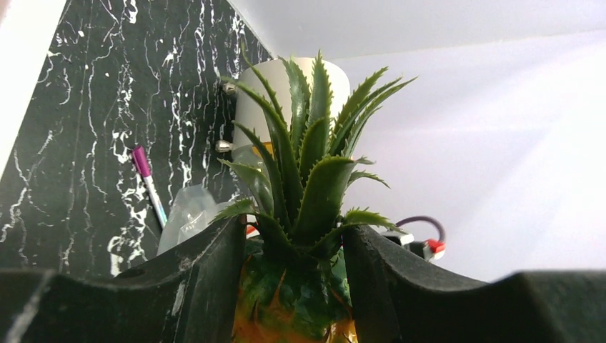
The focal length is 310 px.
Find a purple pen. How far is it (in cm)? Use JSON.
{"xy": [139, 158], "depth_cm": 41.1}
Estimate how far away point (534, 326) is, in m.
0.030
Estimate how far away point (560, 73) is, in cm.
76.4
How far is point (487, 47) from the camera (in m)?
0.827
